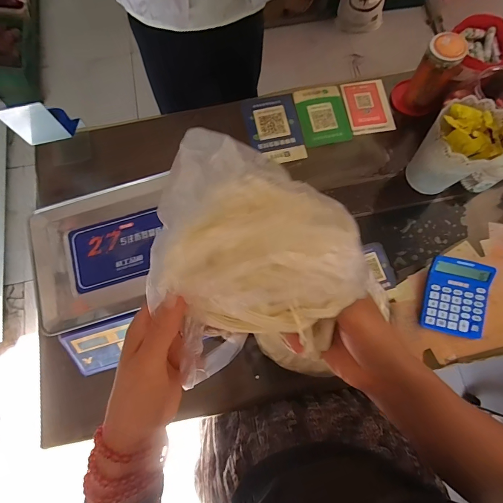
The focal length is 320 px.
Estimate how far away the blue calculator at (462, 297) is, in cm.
63.6
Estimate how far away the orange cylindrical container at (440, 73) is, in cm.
69.2
